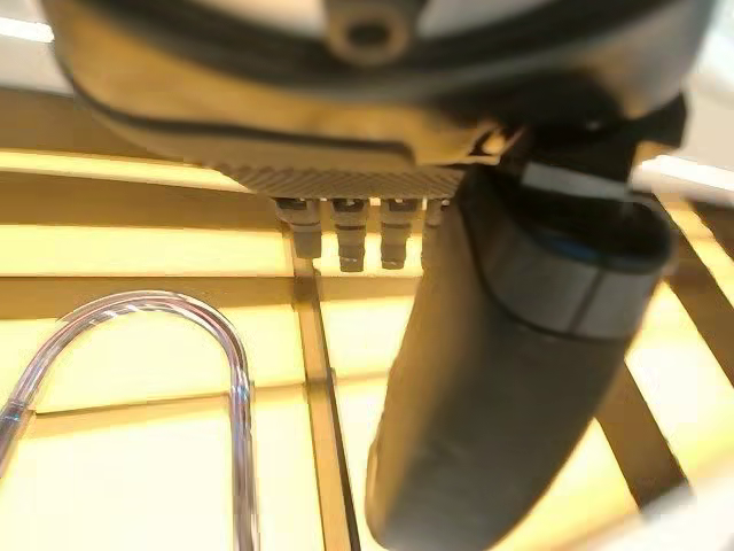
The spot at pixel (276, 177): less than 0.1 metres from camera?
Yes.
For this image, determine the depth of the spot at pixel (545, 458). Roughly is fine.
0.06 metres.
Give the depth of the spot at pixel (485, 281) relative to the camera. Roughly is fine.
0.05 metres.
